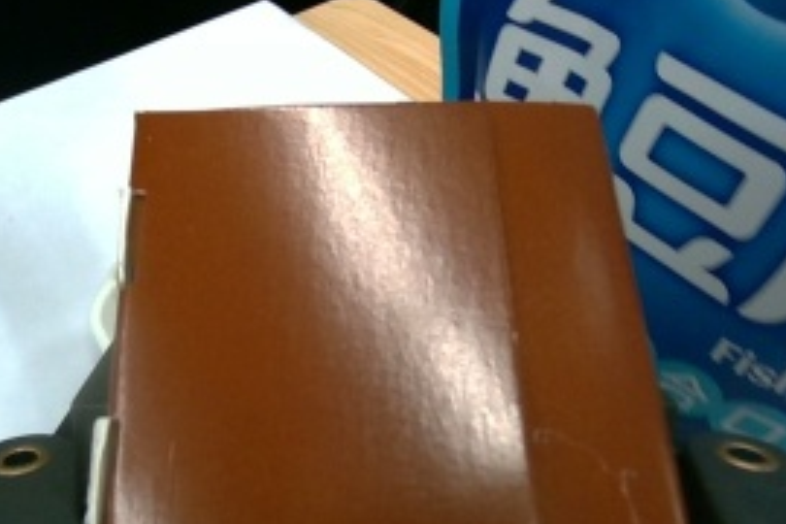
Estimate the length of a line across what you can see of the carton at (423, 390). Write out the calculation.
Physical size ~ 6.5 cm
Edges: (112, 390), (656, 390)
Size in pixels = 656 - 112 = 544 px
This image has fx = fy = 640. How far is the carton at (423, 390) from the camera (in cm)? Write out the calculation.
Depth = focal length * physical size / size in pixels = 640 * 6.5 / 544 = 7.6 cm
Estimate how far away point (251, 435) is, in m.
0.07
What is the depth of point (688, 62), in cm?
11.8
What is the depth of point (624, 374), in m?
0.08
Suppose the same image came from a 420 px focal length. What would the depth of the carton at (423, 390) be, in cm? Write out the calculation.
Depth = focal length * physical size / size in pixels = 420 * 6.5 / 544 = 5.0 cm
